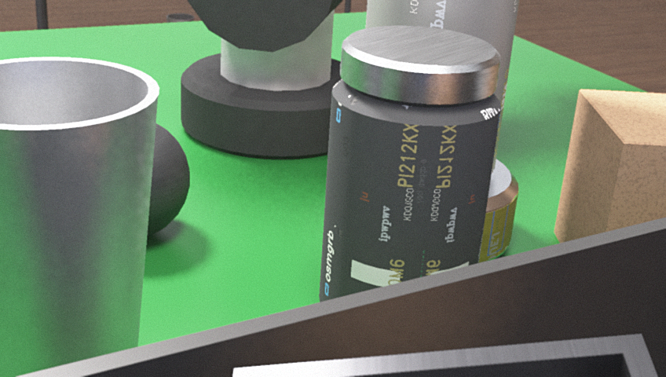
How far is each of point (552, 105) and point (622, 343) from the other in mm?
476

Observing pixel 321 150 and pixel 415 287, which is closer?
pixel 415 287

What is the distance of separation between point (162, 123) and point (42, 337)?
30.3 cm

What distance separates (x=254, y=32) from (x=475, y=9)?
16.3 centimetres

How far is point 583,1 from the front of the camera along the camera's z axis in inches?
170.56

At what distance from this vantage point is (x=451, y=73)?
12.24 inches

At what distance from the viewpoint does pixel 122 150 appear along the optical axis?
0.262 m

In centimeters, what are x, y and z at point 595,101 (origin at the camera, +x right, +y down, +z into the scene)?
(11.8, -3.9, 41.3)

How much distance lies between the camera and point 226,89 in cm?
52.5

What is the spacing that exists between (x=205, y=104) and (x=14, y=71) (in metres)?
0.226

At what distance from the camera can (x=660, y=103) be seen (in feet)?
1.366

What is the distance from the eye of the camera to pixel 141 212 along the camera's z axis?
11.14 inches

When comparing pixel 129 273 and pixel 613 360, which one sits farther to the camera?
pixel 129 273

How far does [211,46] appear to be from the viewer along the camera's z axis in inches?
28.83

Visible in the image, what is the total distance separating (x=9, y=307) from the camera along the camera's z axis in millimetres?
273

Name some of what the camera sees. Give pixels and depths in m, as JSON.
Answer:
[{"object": "jar", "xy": [408, 156], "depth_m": 0.320}]

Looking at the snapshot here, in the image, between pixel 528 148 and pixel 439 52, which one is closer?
pixel 439 52

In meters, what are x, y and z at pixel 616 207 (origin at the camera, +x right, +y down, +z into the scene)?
(0.117, 0.008, 0.379)
